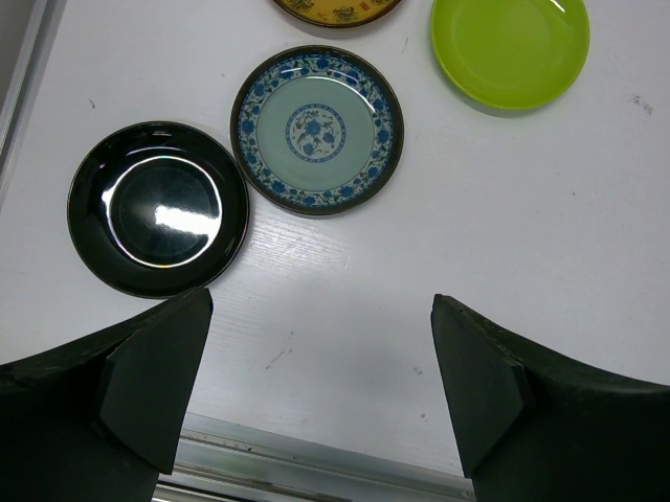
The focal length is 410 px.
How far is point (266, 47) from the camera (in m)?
0.371
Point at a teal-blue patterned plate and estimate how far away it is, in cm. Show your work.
Position in the image: (317, 119)
Edges: (231, 130), (402, 130)
Size in pixels = 402 - 231 = 171 px
Physical size ~ 14.9 cm
Distance from the camera = focal length * physical size / size in pixels = 410 * 14.9 / 171 = 35.7 cm
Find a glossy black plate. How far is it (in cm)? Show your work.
Position in the image: (159, 199)
Edges: (68, 210), (248, 210)
Size in pixels = 248 - 68 = 180 px
Physical size ~ 14.7 cm
Distance from the camera = focal length * physical size / size in pixels = 410 * 14.7 / 180 = 33.5 cm
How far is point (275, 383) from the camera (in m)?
0.359
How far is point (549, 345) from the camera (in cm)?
37.7
